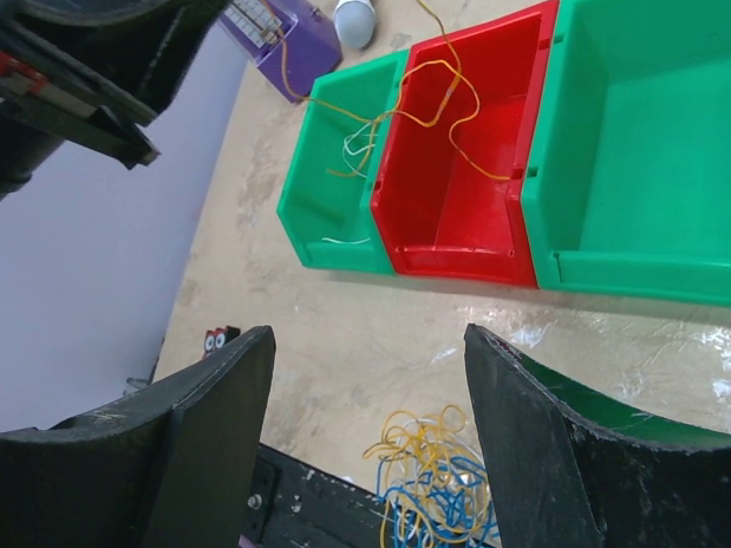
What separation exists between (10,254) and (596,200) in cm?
68.1

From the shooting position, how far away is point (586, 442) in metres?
0.06

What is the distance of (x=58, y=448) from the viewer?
48 mm

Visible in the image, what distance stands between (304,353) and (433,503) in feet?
0.65

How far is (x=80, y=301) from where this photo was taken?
65.8 centimetres

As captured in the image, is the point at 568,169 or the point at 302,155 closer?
the point at 568,169

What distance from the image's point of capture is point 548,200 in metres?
0.27

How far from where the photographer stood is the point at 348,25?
1.737 ft

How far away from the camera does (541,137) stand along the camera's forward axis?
26.8 cm

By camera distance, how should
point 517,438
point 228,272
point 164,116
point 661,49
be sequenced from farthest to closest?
point 164,116
point 228,272
point 661,49
point 517,438

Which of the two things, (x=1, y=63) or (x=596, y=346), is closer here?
(x=1, y=63)

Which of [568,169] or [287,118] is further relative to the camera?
[287,118]

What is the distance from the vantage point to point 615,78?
0.32 meters

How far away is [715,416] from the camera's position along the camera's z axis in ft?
0.79

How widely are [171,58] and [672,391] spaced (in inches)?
12.44

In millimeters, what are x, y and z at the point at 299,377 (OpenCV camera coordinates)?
(-66, 104, 465)

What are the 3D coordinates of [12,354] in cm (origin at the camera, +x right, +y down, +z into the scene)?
(-46.1, 10.6, 60.3)

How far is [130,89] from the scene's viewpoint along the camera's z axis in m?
0.21

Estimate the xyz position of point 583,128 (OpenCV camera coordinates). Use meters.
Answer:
(0.143, -0.095, 0.301)

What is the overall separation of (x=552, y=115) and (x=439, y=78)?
0.14 m

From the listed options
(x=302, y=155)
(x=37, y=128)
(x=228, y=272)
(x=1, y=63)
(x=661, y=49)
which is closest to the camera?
(x=1, y=63)

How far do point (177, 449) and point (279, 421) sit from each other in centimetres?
40.9

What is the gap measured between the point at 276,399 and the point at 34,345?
382 mm
